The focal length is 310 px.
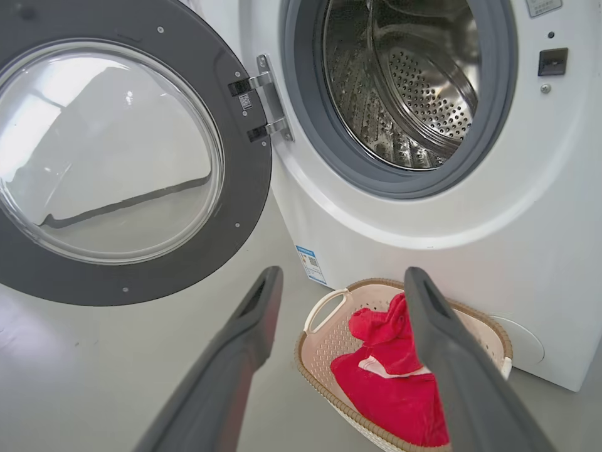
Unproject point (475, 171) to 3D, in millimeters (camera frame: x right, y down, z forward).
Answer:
(208, -66, 350)

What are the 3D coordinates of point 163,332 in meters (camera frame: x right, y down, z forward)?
(-0.366, 0.286, 0.857)

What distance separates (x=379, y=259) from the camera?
54.8 cm

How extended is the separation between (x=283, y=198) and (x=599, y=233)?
20.46 inches

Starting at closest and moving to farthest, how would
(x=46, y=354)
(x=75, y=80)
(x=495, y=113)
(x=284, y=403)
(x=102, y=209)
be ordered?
(x=495, y=113) < (x=75, y=80) < (x=102, y=209) < (x=284, y=403) < (x=46, y=354)

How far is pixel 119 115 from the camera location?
0.430 metres

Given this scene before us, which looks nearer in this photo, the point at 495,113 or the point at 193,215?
the point at 495,113

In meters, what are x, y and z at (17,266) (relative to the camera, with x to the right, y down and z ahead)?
(-0.380, 0.054, 0.437)

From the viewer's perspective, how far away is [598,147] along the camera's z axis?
23.6 centimetres

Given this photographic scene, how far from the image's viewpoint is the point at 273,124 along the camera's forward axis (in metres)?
0.533

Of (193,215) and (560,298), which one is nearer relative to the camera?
(560,298)

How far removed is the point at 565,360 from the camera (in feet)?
1.224

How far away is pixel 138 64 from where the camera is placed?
41.8cm

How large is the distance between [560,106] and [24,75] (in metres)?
0.577

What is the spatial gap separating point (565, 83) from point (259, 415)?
2.119 feet

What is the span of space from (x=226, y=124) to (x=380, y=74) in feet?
1.281

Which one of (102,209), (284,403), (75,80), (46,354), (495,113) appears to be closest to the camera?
(495,113)

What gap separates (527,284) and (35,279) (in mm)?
658

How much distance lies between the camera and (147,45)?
0.420 metres

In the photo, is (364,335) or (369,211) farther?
(369,211)

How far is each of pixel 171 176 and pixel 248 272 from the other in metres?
0.507

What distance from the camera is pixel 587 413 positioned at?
0.384 metres

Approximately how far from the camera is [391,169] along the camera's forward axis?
49.7 centimetres
